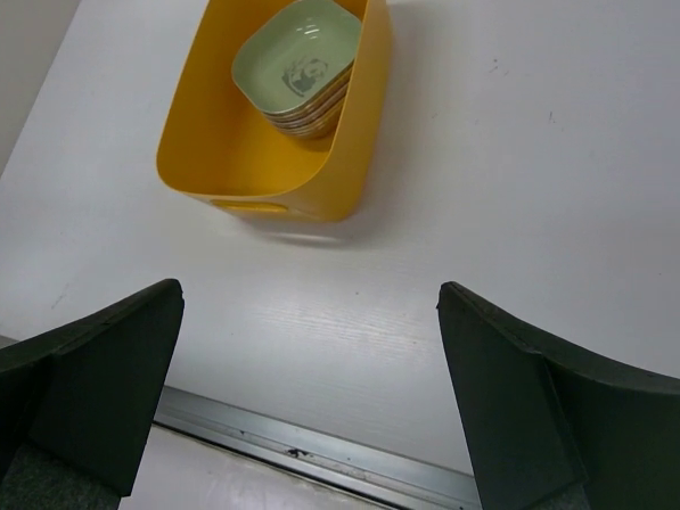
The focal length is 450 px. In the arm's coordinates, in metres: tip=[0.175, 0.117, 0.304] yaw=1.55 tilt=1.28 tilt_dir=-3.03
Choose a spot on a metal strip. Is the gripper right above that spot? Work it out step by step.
Metal strip: at (382, 476)
Where the gripper would land: (452, 368)
Gap right in the image ≈ -0.068 m
Gap up in the image ≈ -0.090 m
Image right, in the arm's axes = (cos(yaw), sin(yaw)) = (cos(1.55), sin(1.55)) = (0.021, 1.000)
Image up, in the arm's axes = (-sin(yaw), cos(yaw)) = (-1.000, 0.021)
Move = gap right × image right + gap up × image up = -0.068 × (0.021, 1.000) + (-0.090) × (-1.000, 0.021) = (0.089, -0.070) m
Target = tip + move = (0.175, 0.117) + (0.089, -0.070) = (0.264, 0.047) m
Distance to move = √(0.089² + (-0.070)²) = 0.113 m
Lined up (within 0.02 m)? 0.113 ≥ 0.02, so no
